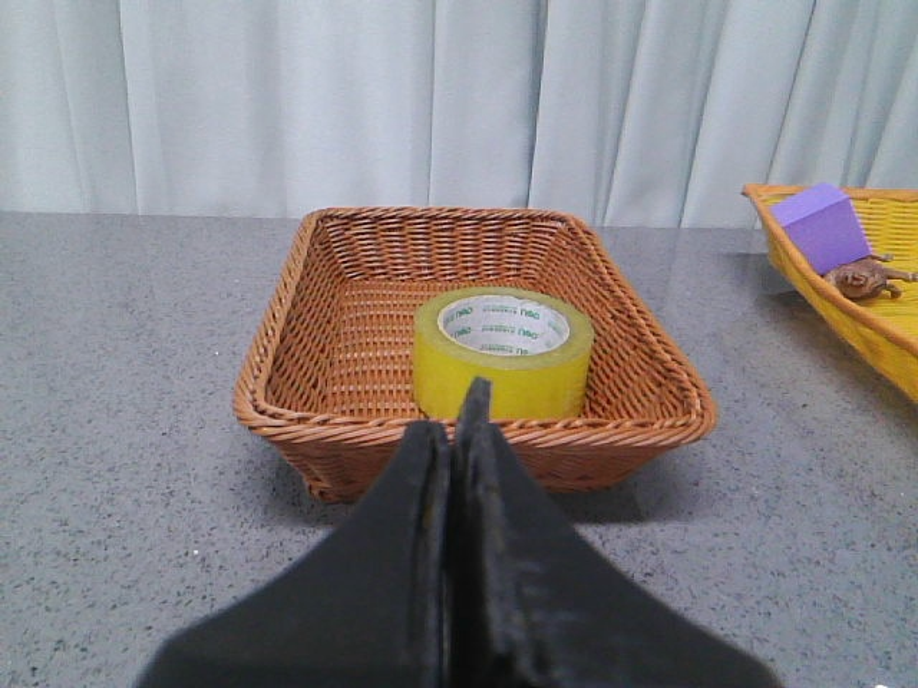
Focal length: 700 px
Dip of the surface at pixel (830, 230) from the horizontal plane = 78 degrees
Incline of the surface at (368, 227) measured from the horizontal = 76 degrees
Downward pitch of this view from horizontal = 28 degrees
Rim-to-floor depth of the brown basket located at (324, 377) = 5.7 cm
